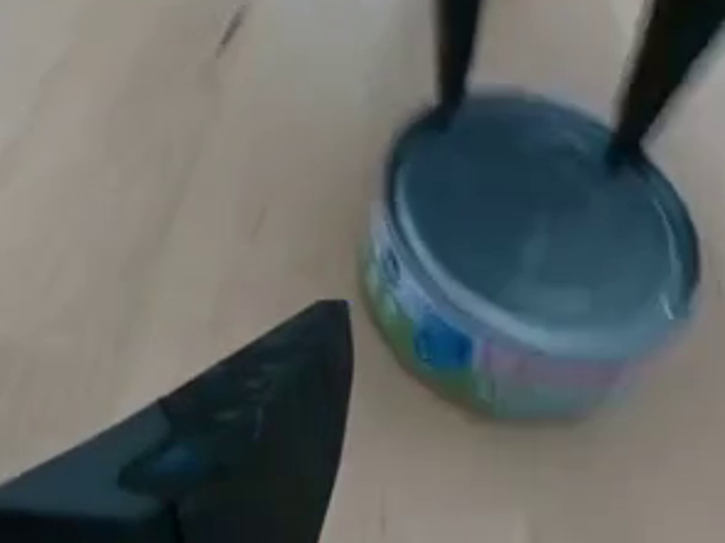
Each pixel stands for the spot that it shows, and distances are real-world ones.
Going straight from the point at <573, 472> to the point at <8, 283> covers 13.8 cm.
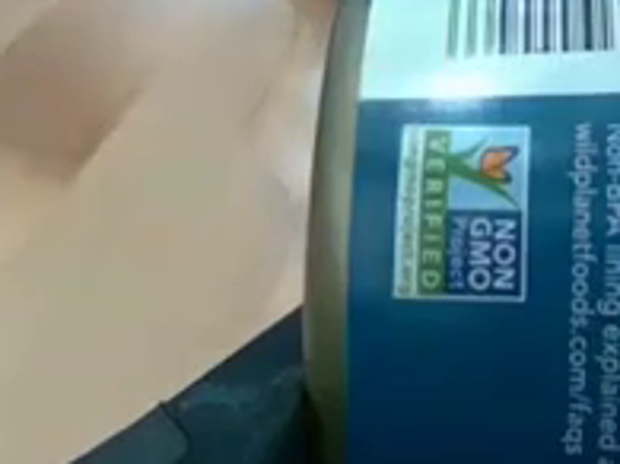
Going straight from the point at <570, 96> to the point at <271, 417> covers 3.2 cm.
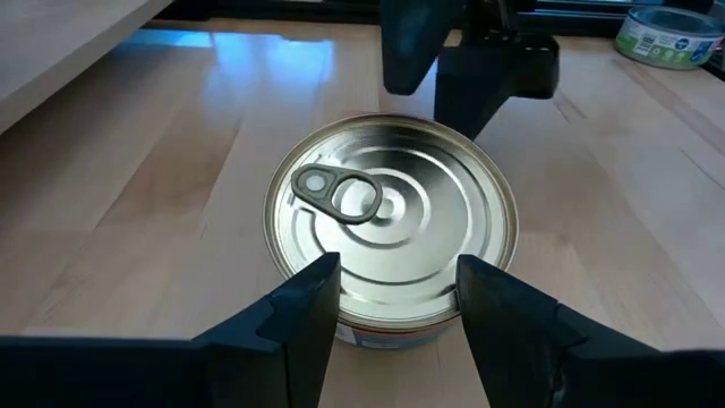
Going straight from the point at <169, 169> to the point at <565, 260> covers 20.9 cm.
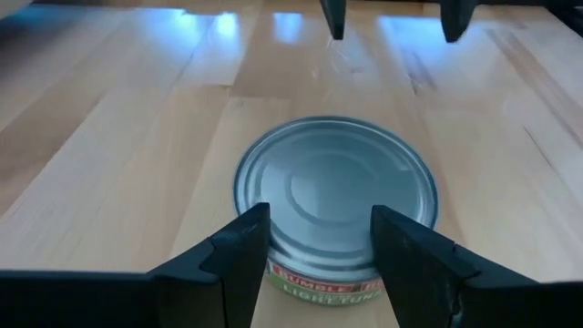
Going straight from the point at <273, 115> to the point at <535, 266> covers 16.3 cm.
